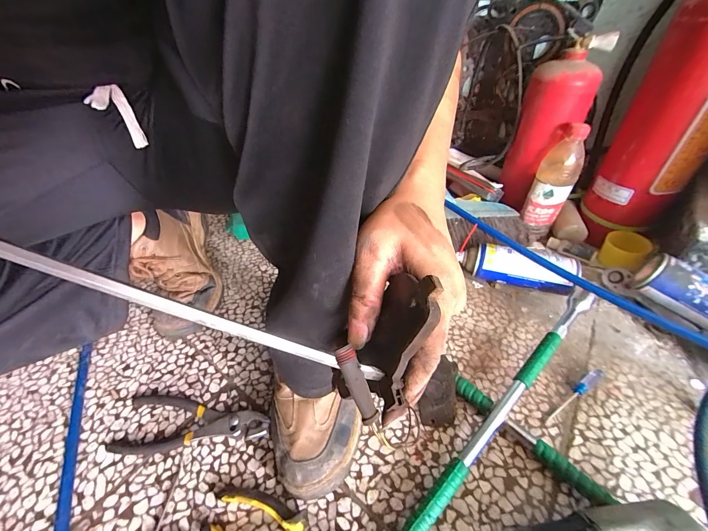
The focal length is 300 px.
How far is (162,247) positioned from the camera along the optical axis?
470 mm

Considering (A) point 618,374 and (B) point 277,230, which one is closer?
(B) point 277,230

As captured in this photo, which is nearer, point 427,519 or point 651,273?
point 427,519

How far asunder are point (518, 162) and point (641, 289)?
1.012ft

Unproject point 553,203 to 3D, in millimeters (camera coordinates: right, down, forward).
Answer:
(383, -119, 582)

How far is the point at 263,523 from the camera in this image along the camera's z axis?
12.60 inches

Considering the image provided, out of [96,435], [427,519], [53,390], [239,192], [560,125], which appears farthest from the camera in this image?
[560,125]

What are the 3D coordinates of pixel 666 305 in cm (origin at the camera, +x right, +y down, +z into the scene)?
(46.5, 5.9, 45.2)

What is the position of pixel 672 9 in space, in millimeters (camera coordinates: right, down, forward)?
(491, -395, 469)

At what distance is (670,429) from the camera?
0.367 metres

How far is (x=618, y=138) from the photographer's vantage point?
55.6 cm

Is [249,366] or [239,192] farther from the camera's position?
[249,366]

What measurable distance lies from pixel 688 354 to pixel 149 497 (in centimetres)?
72.4

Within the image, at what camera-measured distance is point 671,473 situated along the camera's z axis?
0.336 meters

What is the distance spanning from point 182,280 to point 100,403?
0.642 feet

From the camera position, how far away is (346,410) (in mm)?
358

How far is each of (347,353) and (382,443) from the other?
300 millimetres

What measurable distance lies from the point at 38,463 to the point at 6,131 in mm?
386

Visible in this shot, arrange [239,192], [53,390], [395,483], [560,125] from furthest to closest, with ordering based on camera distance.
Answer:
[560,125], [53,390], [395,483], [239,192]

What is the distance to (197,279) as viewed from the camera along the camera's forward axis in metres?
0.507

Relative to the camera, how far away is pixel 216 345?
1.587ft

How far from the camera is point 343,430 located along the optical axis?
1.136ft

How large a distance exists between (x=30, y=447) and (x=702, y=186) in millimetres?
1078
